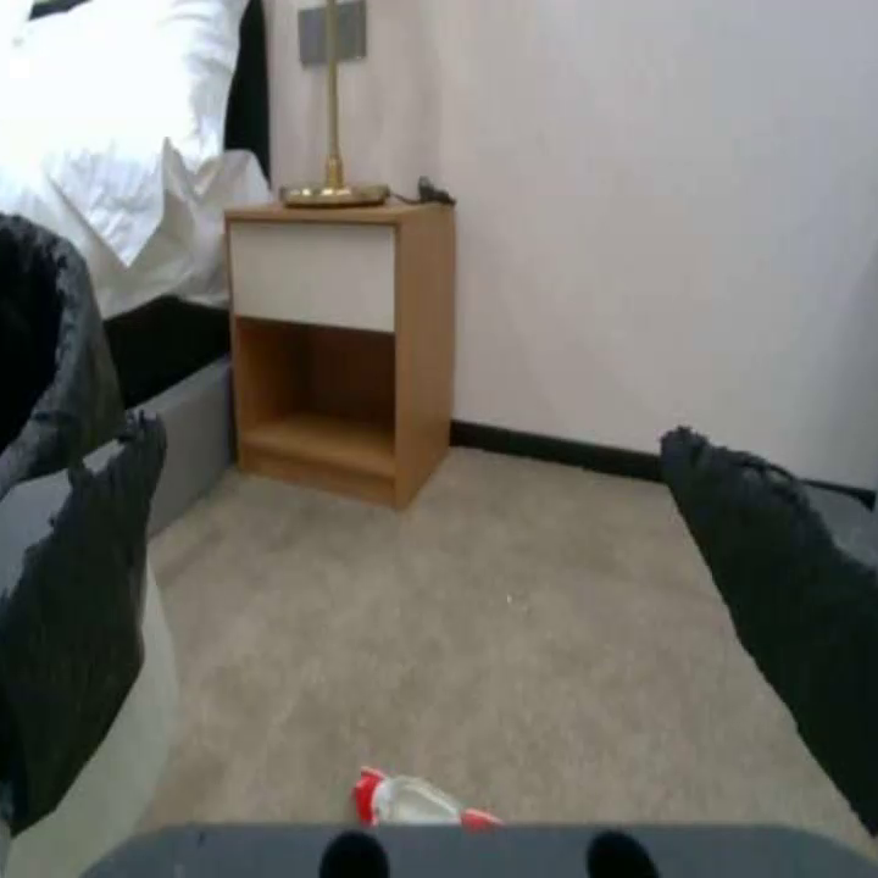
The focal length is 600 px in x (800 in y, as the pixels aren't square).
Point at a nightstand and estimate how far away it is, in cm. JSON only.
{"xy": [343, 294], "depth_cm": 113.7}
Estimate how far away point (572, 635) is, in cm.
88.3
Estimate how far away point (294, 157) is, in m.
1.498
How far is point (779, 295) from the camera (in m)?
1.109
